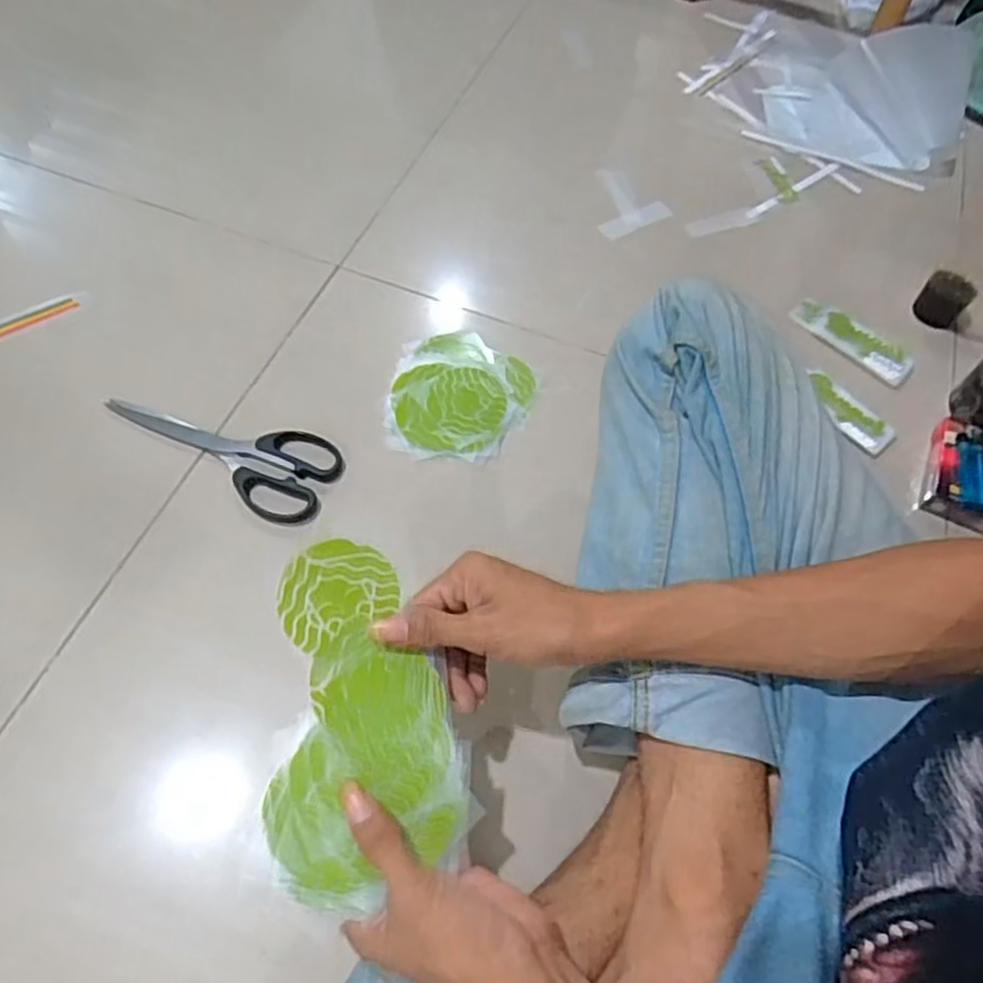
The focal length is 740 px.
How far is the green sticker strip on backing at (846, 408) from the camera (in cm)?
66.4
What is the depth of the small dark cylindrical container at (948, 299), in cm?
73.3
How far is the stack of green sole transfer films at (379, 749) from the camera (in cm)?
40.6
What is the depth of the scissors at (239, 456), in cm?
59.4
